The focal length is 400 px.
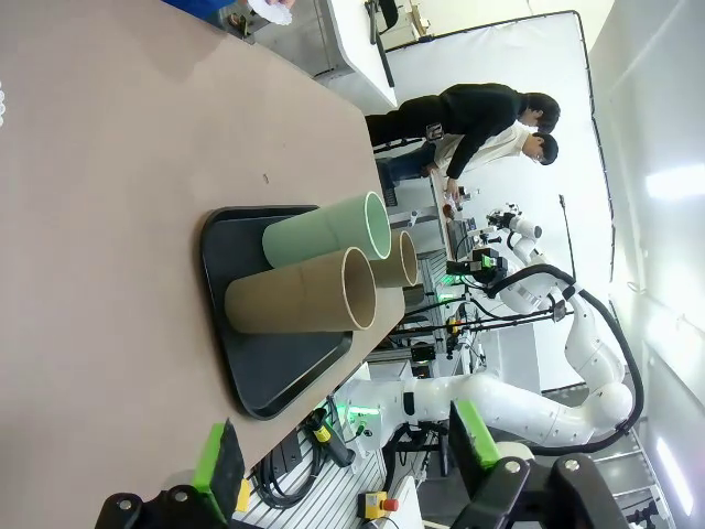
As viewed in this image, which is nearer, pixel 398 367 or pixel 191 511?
pixel 191 511

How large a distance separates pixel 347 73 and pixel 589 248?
2.450 meters

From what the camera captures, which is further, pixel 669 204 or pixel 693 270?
pixel 669 204

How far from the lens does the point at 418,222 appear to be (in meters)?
2.443

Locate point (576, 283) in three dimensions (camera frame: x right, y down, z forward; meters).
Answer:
(0.556, 0.033, 0.883)

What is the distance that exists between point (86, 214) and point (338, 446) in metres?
0.729

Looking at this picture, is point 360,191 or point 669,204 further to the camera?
point 669,204

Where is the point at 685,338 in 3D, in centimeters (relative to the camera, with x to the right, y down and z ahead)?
(284.6, 58.5, 251.3)

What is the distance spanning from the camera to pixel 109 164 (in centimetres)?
31.0

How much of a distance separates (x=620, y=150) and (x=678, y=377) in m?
2.259

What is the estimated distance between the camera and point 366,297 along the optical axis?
1.445ft

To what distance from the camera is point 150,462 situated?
0.300 m

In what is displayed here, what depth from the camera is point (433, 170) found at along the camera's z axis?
222.5 cm

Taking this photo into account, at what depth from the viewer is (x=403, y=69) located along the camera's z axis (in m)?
2.621

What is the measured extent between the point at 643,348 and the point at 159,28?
4.579 metres

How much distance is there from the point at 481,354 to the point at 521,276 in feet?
5.429

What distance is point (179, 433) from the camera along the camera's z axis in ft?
1.115

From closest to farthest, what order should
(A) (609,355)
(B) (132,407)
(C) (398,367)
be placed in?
1. (B) (132,407)
2. (A) (609,355)
3. (C) (398,367)

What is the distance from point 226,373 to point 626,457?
4.488m

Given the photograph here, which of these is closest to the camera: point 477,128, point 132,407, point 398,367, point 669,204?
point 132,407

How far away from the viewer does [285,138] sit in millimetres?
619

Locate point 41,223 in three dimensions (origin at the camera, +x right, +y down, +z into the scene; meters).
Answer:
(-0.242, -0.037, 0.242)

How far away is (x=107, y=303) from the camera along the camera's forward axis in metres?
0.295
